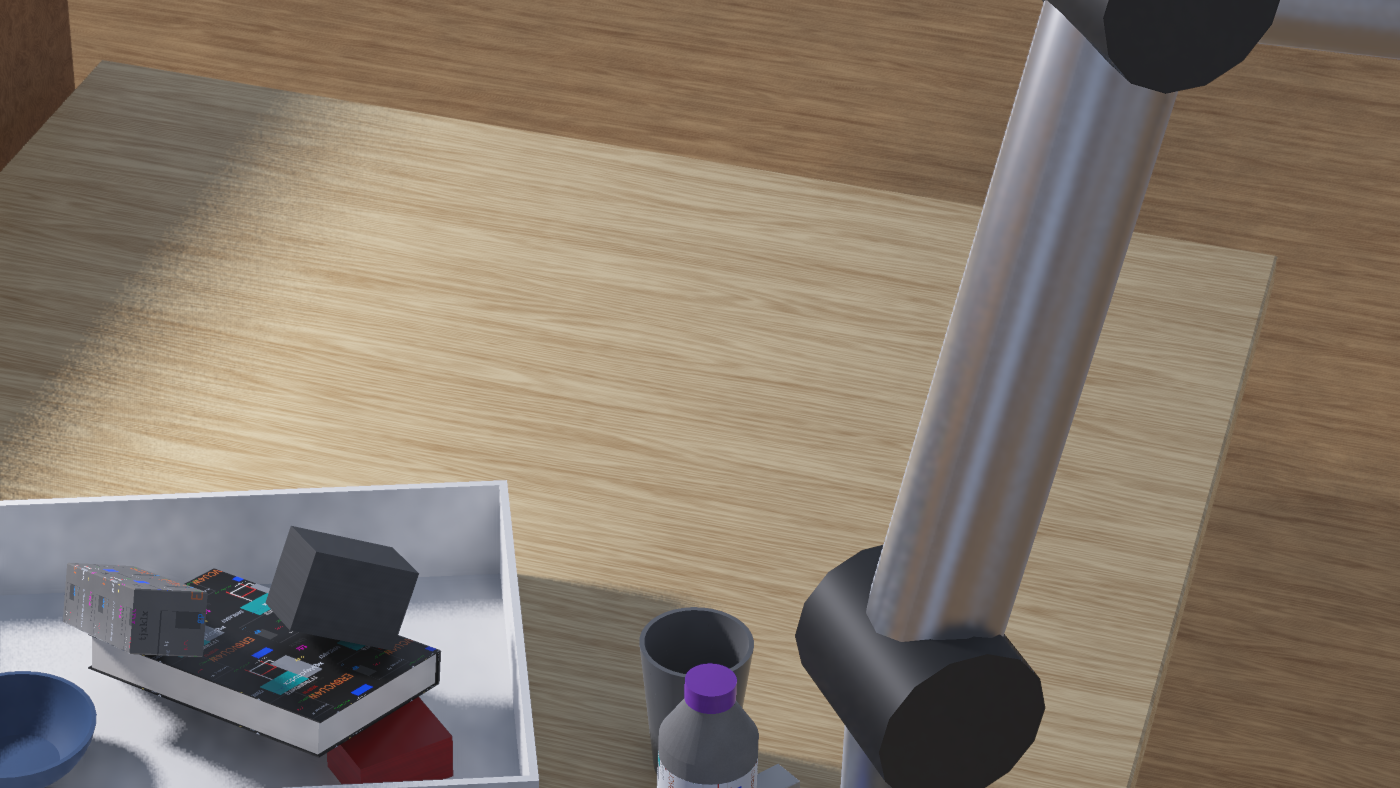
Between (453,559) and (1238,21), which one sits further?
(453,559)

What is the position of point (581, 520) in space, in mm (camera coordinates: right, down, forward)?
(-80, 86, 2327)

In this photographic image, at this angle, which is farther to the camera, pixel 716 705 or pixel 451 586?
pixel 451 586

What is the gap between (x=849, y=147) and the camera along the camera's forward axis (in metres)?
3.997

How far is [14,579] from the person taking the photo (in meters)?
2.231

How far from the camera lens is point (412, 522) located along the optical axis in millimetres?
2240

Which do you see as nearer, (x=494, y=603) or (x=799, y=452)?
(x=494, y=603)

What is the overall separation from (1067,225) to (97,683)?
0.761m

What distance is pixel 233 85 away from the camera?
2.813 m

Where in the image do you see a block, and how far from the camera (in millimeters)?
(341, 588), 2086 millimeters

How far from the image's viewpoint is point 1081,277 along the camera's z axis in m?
1.746

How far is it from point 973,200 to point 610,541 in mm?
1669

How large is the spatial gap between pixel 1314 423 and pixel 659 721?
1.625m

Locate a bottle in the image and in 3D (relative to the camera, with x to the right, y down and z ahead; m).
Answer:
(708, 735), at (0.005, 0.196, 1.975)

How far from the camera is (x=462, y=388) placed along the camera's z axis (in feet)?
8.057

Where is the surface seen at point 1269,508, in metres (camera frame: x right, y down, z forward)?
(0.567, 0.114, 3.423)

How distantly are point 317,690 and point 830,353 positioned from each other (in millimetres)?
591

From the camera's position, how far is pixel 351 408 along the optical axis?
7.976 feet

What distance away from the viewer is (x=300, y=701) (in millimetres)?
2044
